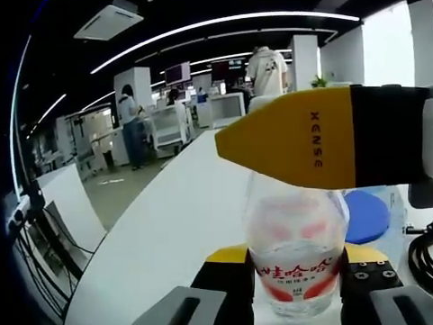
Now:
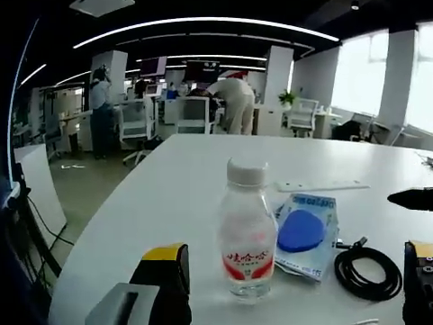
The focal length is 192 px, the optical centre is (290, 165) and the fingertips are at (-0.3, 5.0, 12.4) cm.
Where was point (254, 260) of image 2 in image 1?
[308, 275]
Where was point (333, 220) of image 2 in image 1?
[397, 199]
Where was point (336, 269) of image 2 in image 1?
[409, 260]
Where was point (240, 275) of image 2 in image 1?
[286, 296]
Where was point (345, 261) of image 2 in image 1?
[419, 249]
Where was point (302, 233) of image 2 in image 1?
[364, 219]
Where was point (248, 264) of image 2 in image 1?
[299, 280]
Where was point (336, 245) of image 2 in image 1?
[406, 230]
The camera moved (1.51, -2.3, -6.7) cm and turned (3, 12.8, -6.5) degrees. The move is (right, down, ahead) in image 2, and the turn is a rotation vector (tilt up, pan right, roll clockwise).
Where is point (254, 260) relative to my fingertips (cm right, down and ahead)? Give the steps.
Same point in image 1: (308, 275)
Lens distortion: too large to triangulate
Estimated depth ≈ 14.9 cm
Right of the camera ≈ -3.2 cm
Down from the camera ≈ 8.3 cm
Offset = (right, down, depth) - fingertips = (-3.2, 8.3, 14.9) - (-0.3, 5.0, 12.4) = (-2.9, 3.3, 2.5) cm
Is that point where the fingertips would close? no
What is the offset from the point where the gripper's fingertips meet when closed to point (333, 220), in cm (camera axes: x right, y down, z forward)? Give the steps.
Same point in image 1: (397, 199)
Lens distortion: too large to triangulate
Estimated depth ≈ 35.2 cm
Right of the camera ≈ 8.2 cm
Down from the camera ≈ 10.6 cm
Offset = (right, down, depth) - fingertips = (8.2, 10.6, 35.2) - (-0.3, 5.0, 12.4) = (8.5, 5.6, 22.8) cm
Is that point where the fingertips would close? no
